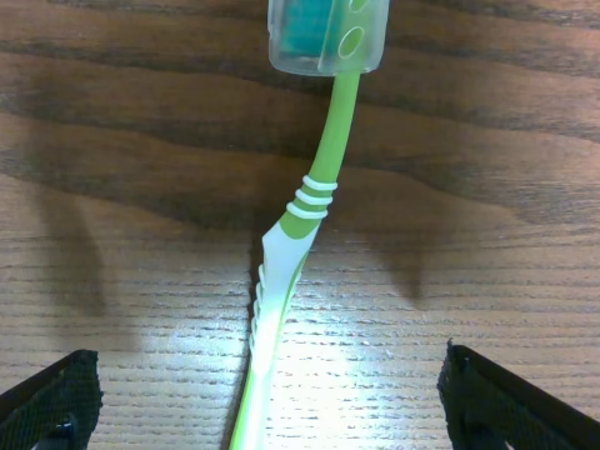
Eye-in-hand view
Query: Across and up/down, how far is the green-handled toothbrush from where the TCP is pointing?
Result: right 0.5 inches, then up 2.8 inches
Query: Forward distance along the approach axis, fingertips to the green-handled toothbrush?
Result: about 0.7 inches
